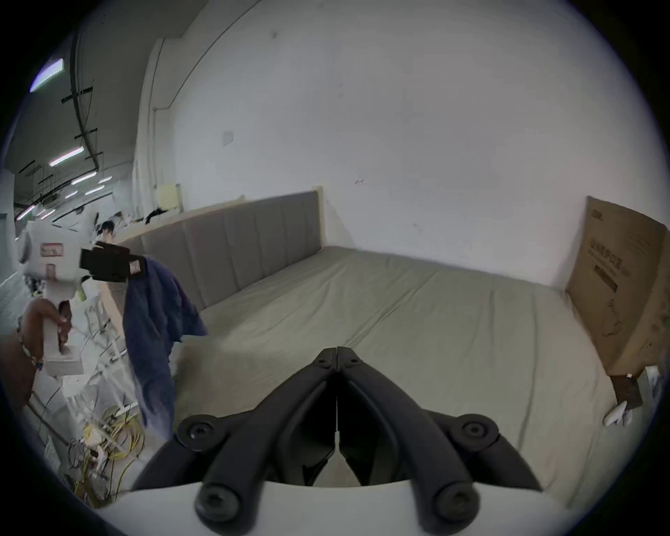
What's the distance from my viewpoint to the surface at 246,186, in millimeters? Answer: 1623 millimeters
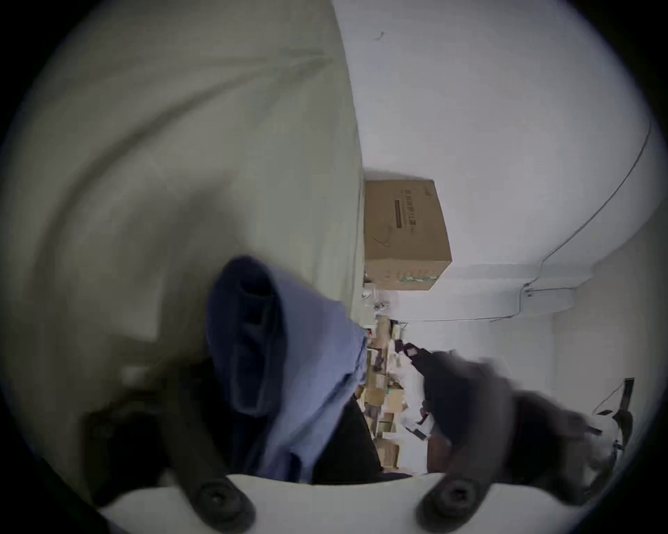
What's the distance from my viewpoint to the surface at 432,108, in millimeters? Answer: 705 millimeters
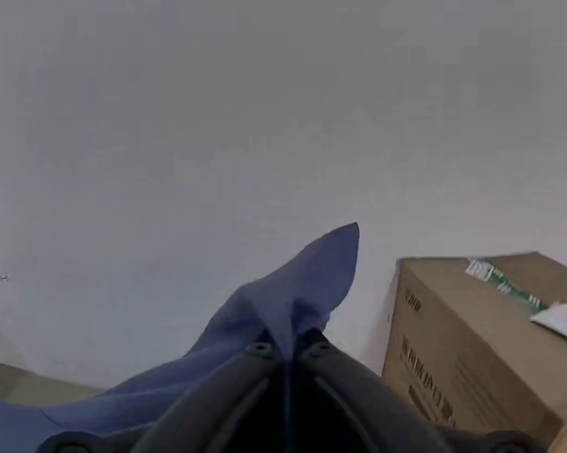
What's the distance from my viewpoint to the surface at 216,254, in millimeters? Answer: 786 millimeters
